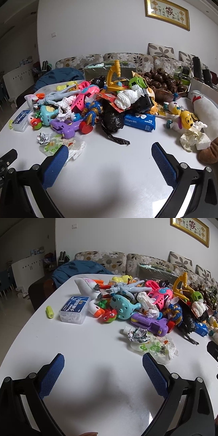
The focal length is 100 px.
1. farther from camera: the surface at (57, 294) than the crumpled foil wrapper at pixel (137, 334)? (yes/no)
yes
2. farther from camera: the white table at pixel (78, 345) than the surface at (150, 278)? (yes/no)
no
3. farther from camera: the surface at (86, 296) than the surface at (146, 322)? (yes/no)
yes
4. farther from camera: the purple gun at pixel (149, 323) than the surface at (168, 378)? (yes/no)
yes
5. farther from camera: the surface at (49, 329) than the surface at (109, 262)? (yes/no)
no
